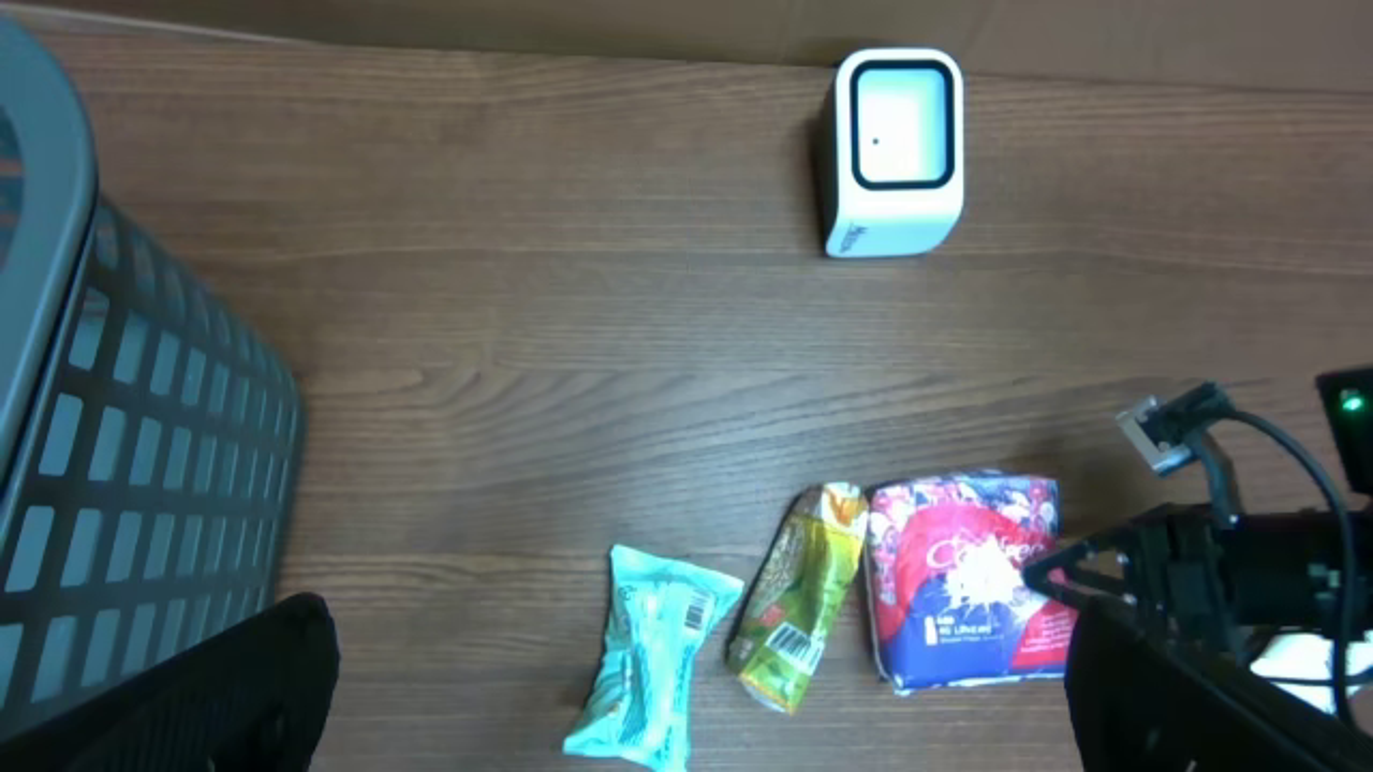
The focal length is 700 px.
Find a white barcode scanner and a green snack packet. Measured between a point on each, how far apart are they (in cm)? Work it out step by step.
White barcode scanner: pixel (889, 142), depth ≈ 46.7 cm
Green snack packet: pixel (803, 582), depth ≈ 42.8 cm
Gap across the image ≈ 29.1 cm
Depth gap = 46.7 - 42.8 = 3.9 cm
Total distance = √(gap across the image² + depth gap²) = √(29.1² + 3.9²) = 29.4 cm
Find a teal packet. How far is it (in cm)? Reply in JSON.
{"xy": [674, 597], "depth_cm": 43.2}
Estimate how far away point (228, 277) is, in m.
0.480
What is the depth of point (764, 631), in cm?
41.6
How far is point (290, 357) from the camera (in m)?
0.471
